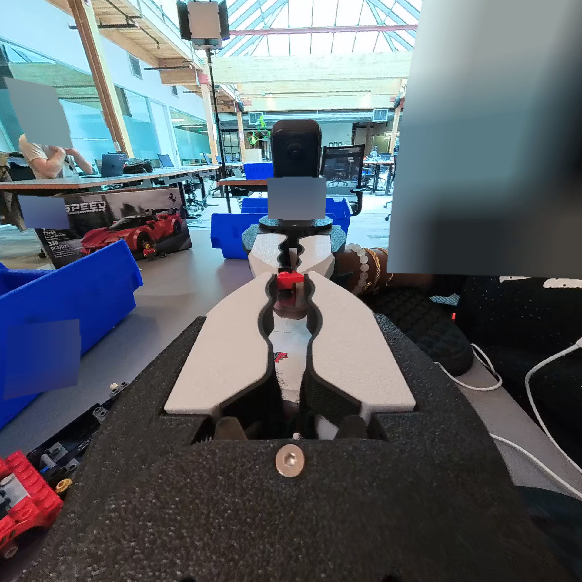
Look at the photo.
Could you figure out which of the point at (x=245, y=238) and the point at (x=490, y=531) is farther away? Return JSON.
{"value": "point at (x=245, y=238)"}
Say which is nearer to the lens: the point at (x=226, y=257) or the point at (x=187, y=328). Return JSON.
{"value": "point at (x=187, y=328)"}
What's the z-distance of the point at (x=164, y=346) from the camera, in cm? Return JSON.
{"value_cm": 29.4}
What depth would a depth sensor at the camera report for the point at (x=4, y=431), in cm? Return JSON.
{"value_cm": 20.2}
Camera-to-point at (x=35, y=175) range, in cm? Return JSON.
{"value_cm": 234.2}
